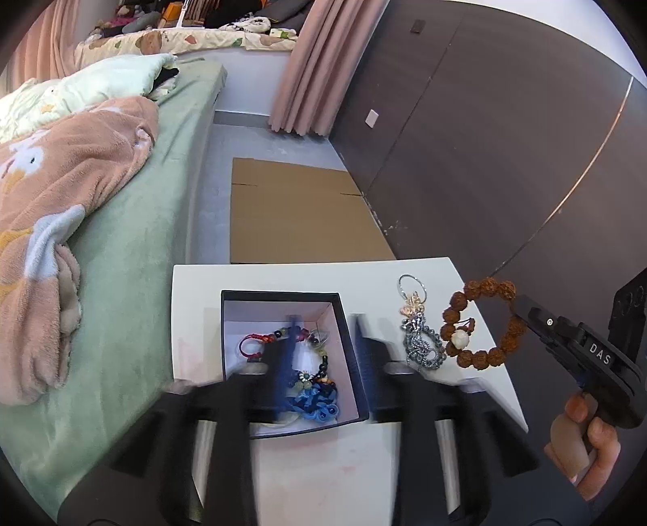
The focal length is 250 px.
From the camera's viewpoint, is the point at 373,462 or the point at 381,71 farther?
the point at 381,71

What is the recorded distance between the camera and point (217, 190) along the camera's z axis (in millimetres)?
996

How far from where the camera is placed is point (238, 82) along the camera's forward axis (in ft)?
3.926

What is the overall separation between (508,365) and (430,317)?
549 millimetres

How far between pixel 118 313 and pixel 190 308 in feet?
0.280

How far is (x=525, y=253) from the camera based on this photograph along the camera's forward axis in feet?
1.807

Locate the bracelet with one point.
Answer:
(481, 323)

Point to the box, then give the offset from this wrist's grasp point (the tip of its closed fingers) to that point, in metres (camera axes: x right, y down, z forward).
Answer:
(328, 344), offset (0.004, 0.047, 0.102)

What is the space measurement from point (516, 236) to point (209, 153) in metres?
1.413

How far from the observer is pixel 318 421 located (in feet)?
0.608

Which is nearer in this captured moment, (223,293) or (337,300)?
(223,293)

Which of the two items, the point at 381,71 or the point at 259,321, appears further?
the point at 381,71

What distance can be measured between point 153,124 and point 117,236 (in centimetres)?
28.5

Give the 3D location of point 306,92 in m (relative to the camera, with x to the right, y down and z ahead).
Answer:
(-0.111, -1.021, 1.272)

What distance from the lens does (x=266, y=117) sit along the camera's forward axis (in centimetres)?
145.3

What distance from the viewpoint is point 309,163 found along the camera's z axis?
1.377m

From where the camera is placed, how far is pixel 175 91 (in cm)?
54.4

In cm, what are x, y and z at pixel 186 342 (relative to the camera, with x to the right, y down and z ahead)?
(-13.2, 7.9, 20.1)

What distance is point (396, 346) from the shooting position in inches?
11.07
